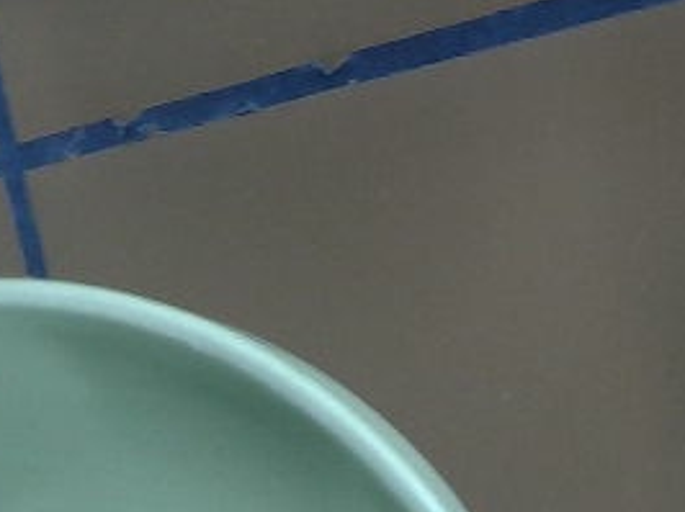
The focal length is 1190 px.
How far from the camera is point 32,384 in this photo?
0.614 feet

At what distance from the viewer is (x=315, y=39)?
1.196 ft

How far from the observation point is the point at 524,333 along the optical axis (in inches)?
13.72

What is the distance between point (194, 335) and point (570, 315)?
184mm

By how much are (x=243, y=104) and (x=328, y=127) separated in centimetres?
3.1

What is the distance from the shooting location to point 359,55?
0.36m

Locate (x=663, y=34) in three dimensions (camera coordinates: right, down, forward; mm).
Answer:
(87, -60, 314)

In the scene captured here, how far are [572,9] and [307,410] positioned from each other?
18.3 cm

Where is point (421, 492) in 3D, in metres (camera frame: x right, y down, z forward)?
(0.012, 0.034, 0.177)

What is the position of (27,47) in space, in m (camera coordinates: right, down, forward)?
(-0.108, -0.072, 0.417)

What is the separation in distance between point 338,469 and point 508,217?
170 mm

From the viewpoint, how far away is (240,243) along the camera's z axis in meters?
0.39

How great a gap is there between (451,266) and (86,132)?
0.455 ft

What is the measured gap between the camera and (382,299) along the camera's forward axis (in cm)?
36.8

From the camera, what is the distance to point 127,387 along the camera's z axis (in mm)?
187

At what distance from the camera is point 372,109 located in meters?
0.36

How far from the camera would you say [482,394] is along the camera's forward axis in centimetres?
35.8

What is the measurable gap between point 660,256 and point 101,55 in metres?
0.20
